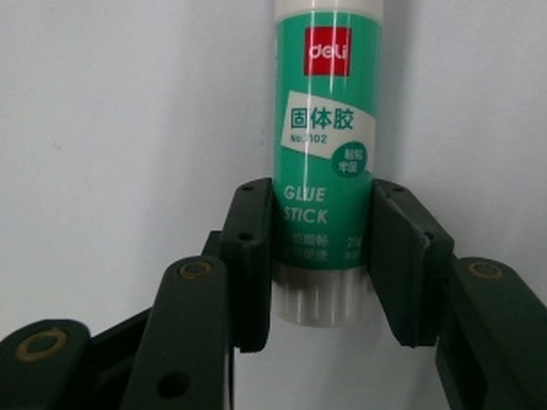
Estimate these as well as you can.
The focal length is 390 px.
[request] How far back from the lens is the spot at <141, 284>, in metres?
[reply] The spot at <141, 284> appears at a camera distance of 0.140 metres.
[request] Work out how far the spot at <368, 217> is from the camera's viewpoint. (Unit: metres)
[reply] The spot at <368, 217> sits 0.089 metres from the camera.
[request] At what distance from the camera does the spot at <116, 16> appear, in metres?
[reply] In this image, the depth of the spot at <116, 16> is roughly 0.128 metres.
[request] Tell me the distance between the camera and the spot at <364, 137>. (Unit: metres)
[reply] The z-distance from the camera to the spot at <364, 137> is 0.082 metres.
